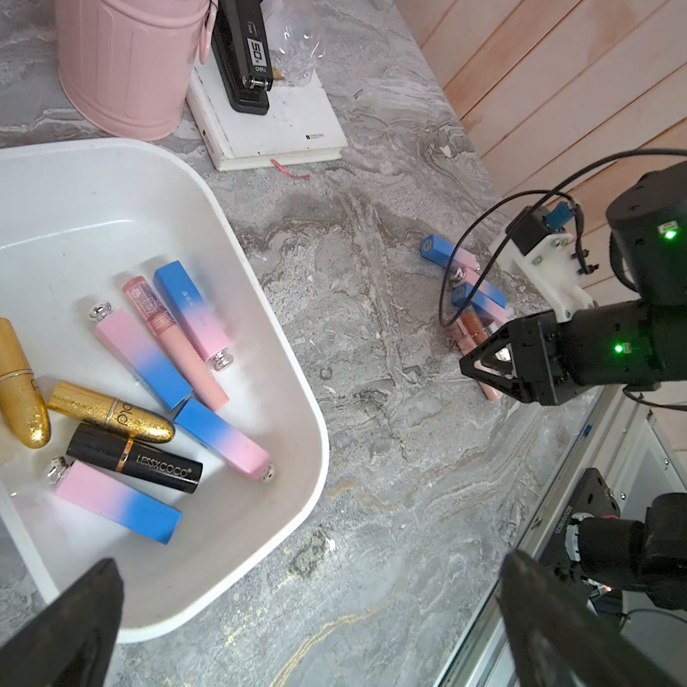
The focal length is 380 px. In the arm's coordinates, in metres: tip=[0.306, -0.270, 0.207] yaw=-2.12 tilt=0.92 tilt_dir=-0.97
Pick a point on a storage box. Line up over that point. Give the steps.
Storage box: pixel (40, 226)
Going straight down, the gripper lands at: (178, 527)
Gap right in the image: about -0.107 m
Gap up in the image: about 0.173 m
Image right, in the arm's axes = (cos(yaw), sin(yaw)) = (cos(-2.12), sin(-2.12)) = (-0.522, -0.853)
Image up, in the arm's axes = (-sin(yaw), cos(yaw)) = (0.853, -0.522)
Move = gap right * image right + gap up * image up = -0.107 * (-0.522, -0.853) + 0.173 * (0.853, -0.522) = (0.203, 0.001) m
New position = tip + move = (0.306, -0.270) + (0.203, 0.001) = (0.509, -0.269) m
Distance to move = sqrt(0.203^2 + 0.001^2) = 0.203 m
Already lined up (within 0.02 m)? 0.203 >= 0.02, so no
